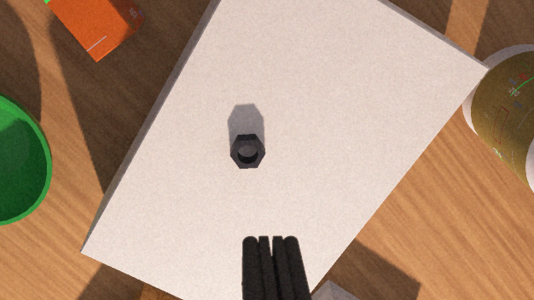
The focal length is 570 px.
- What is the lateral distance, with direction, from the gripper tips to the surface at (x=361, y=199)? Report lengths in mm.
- Right by 69 mm
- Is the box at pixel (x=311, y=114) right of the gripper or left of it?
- Right
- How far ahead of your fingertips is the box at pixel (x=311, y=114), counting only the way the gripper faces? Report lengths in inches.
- Approximately 7.1 in
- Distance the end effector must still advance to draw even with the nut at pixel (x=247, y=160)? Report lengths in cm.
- Approximately 17.7 cm
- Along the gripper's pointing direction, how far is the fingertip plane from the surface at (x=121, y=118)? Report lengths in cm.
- Approximately 25.3 cm
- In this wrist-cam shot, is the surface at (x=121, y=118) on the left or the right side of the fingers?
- Left
